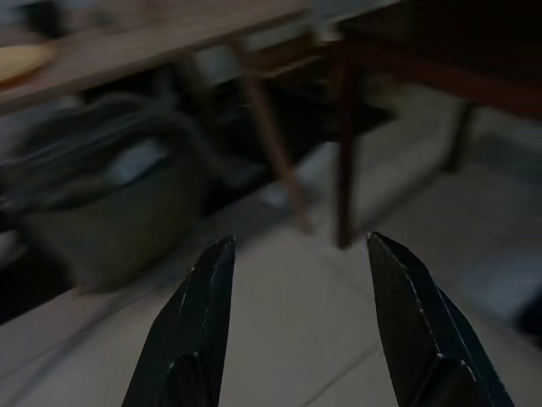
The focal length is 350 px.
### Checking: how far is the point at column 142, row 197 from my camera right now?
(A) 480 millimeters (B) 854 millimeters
B

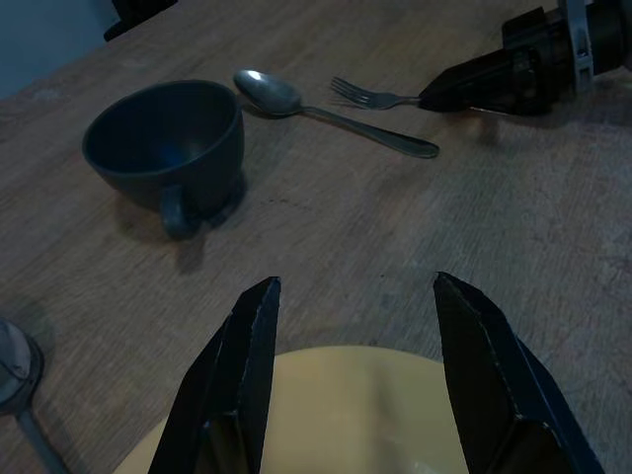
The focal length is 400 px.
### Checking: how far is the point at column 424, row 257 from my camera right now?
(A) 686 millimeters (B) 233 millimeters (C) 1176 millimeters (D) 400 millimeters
B

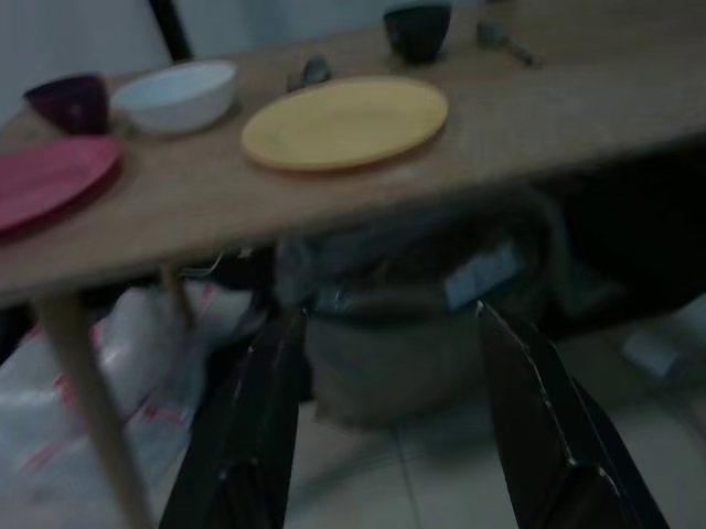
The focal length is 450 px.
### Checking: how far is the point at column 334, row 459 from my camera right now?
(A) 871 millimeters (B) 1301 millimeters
A

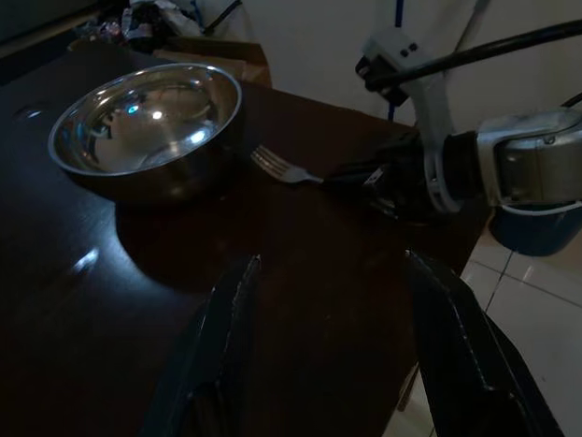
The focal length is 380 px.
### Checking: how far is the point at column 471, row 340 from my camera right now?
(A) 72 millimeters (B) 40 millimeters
A

